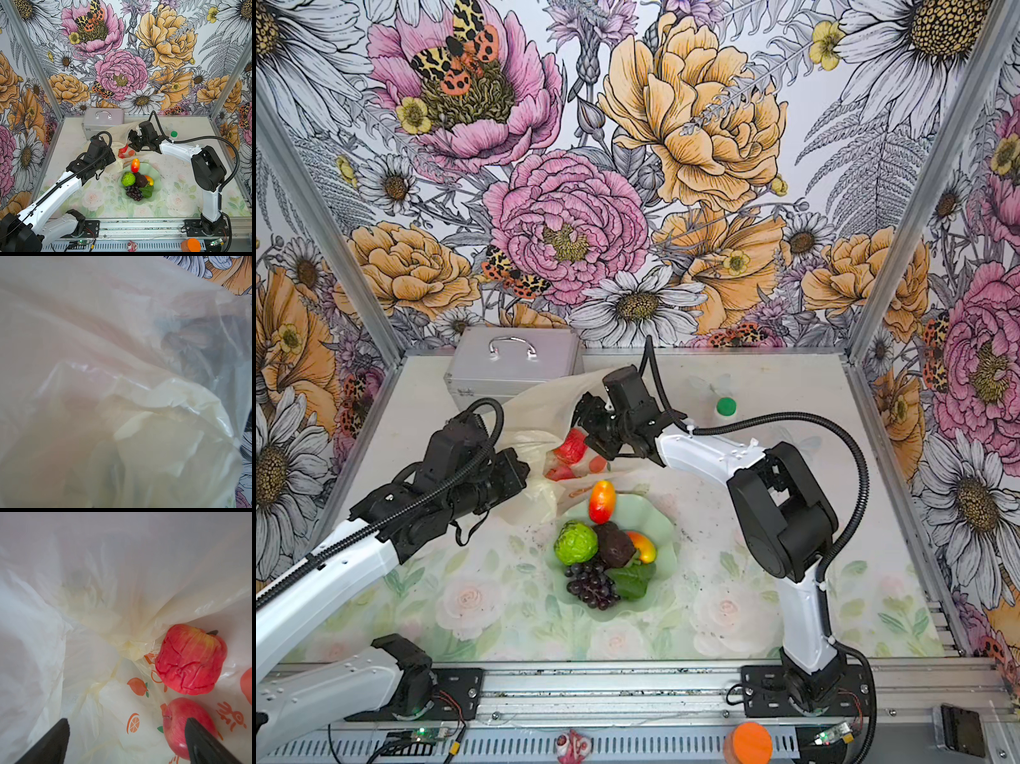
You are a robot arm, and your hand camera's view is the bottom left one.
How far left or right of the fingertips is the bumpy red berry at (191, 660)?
Right 0.060 metres
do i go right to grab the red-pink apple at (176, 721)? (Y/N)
Y
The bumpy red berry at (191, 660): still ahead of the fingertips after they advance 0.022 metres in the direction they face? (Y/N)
Y
